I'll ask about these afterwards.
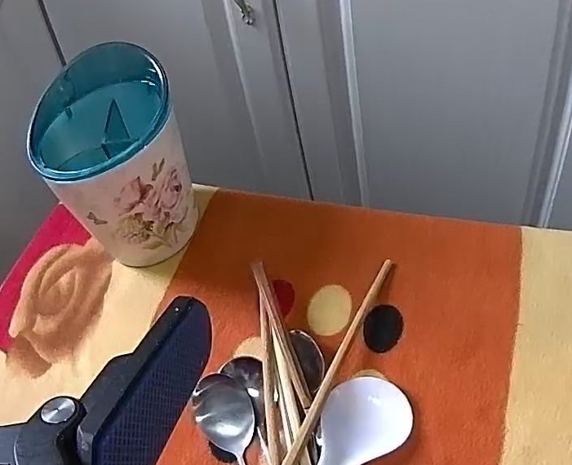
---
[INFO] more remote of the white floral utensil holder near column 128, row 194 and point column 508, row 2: point column 508, row 2
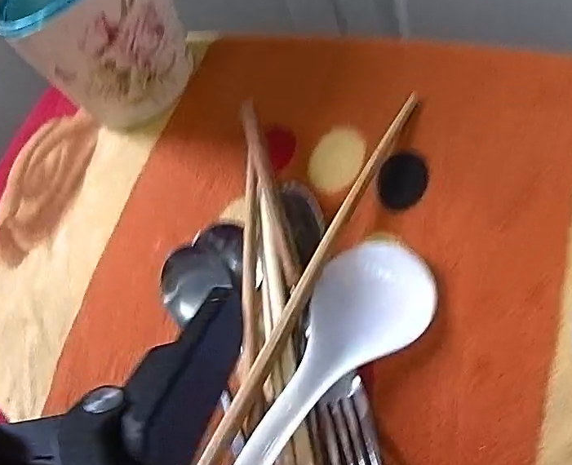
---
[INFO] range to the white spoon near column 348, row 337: 21.6 centimeters
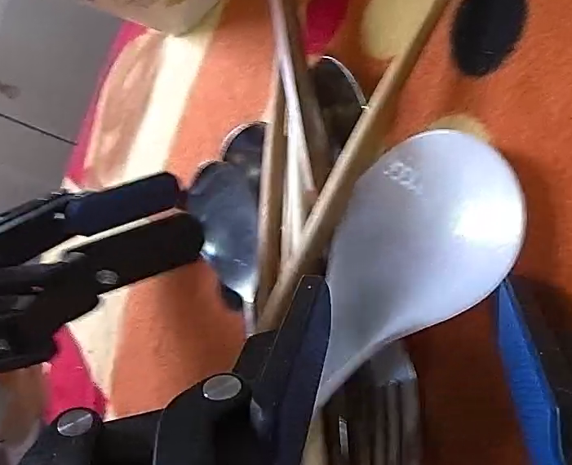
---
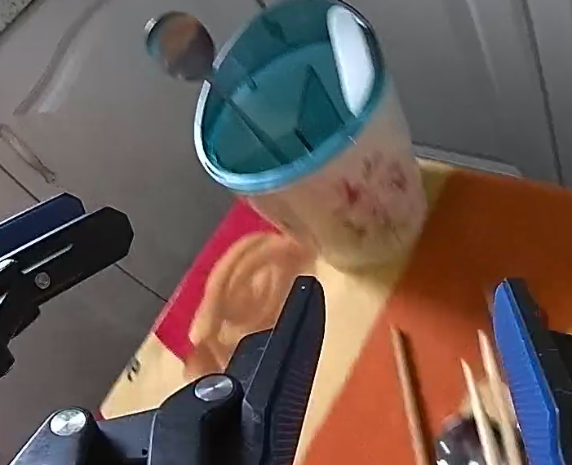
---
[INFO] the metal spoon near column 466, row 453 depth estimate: 22.3 centimeters
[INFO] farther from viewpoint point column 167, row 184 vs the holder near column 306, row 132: point column 167, row 184
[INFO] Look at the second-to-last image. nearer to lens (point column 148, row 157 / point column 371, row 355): point column 371, row 355
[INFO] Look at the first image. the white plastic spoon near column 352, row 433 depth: 28.4 centimeters
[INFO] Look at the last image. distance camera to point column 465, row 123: 72.8 centimeters
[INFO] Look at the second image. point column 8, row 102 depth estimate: 70.6 centimeters
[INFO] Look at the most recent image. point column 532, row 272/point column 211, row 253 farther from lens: point column 211, row 253
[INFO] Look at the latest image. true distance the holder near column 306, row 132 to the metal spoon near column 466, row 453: 21.5 centimeters
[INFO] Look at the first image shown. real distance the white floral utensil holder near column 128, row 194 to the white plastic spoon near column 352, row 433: 21.4 centimeters
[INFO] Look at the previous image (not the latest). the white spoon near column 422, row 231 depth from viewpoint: 13.2 centimeters
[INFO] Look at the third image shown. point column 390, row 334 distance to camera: 13.0 centimeters
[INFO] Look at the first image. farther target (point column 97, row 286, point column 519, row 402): point column 97, row 286
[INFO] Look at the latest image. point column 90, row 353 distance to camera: 74.7 centimeters
